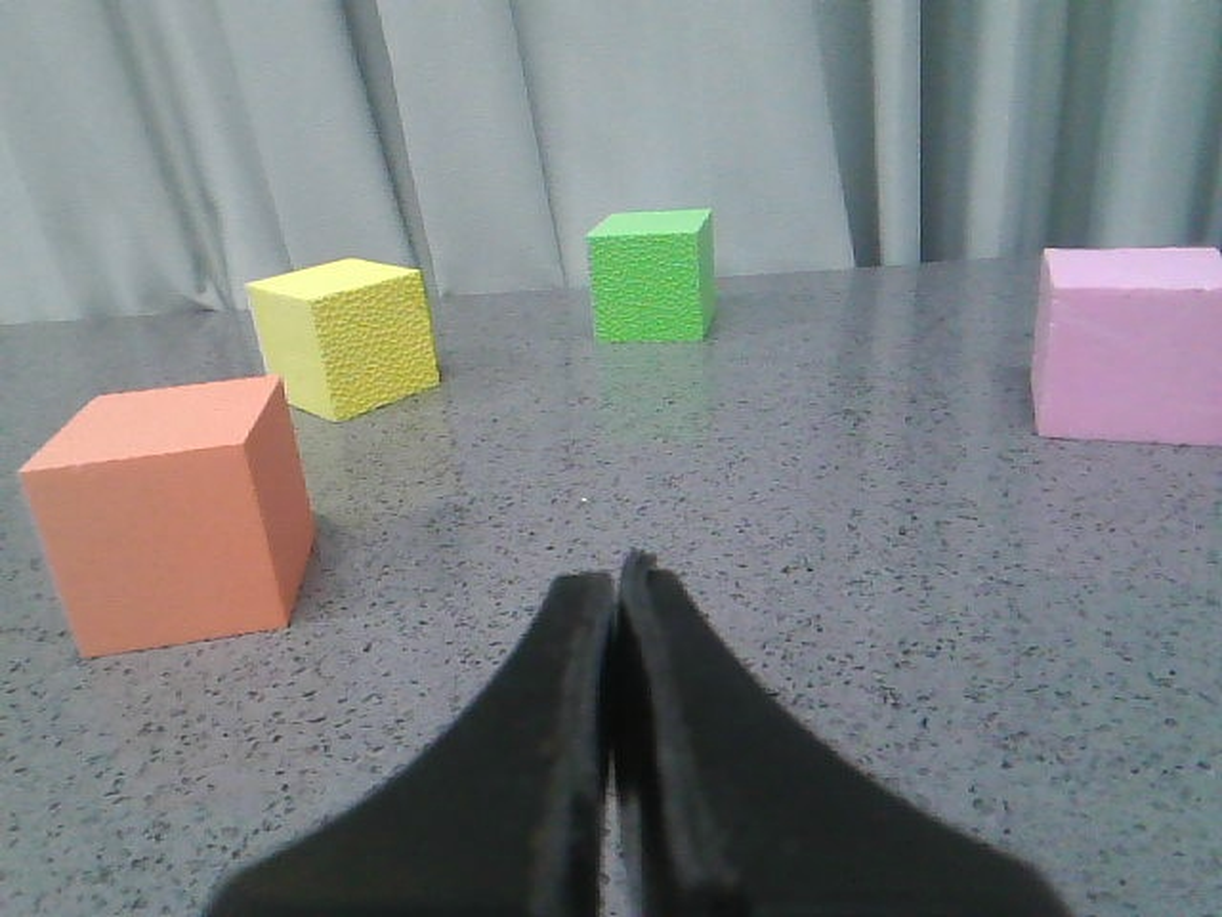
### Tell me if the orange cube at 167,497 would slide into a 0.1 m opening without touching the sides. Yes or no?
Yes

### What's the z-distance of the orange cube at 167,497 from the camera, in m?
0.264 m

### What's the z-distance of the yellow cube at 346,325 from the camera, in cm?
43.2 cm

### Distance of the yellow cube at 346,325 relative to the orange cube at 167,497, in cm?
18.0 cm

